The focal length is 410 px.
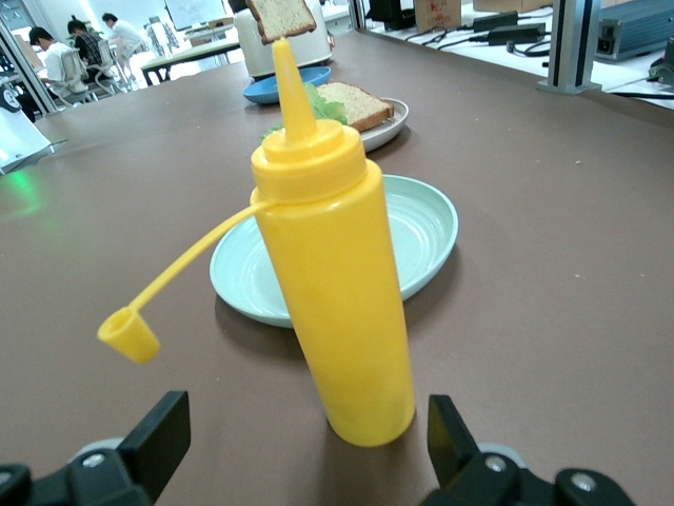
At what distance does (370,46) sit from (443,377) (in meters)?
1.170

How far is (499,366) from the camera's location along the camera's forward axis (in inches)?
8.81

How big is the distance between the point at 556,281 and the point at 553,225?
0.070 meters

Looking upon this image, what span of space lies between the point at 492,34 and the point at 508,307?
84.8cm

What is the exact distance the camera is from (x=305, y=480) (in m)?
0.195

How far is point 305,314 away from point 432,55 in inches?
36.64

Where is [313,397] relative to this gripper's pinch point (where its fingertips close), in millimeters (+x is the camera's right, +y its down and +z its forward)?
(-4, 22, 68)

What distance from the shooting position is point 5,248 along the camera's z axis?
51.4cm

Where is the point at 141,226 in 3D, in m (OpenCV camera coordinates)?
(-0.235, -0.034, 0.480)

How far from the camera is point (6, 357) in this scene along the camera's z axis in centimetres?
32.5

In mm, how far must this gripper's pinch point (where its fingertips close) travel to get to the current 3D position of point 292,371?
90

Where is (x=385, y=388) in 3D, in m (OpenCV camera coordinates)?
(0.020, 0.057, 0.172)

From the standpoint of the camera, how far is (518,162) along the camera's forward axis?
0.414 m

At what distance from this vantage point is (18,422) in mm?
265

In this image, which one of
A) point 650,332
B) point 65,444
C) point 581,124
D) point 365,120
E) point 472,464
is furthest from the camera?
point 365,120

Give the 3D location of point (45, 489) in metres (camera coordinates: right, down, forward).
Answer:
(-0.073, 0.058, 0.101)

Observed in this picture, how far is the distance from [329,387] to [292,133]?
0.108 m

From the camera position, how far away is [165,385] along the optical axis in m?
0.264

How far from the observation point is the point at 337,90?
2.042 ft

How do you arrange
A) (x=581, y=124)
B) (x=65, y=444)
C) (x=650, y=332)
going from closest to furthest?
(x=650, y=332), (x=65, y=444), (x=581, y=124)

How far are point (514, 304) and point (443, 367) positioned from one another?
6.8 cm

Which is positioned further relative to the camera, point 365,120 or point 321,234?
point 365,120

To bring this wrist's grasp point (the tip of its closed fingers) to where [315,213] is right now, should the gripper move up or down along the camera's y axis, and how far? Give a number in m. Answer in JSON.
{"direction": "up", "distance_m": 0.072}

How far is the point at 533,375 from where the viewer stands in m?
0.215

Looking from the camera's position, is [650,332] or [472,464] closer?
[472,464]

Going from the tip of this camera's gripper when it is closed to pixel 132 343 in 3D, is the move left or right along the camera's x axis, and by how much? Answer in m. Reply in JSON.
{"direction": "left", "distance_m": 0.038}
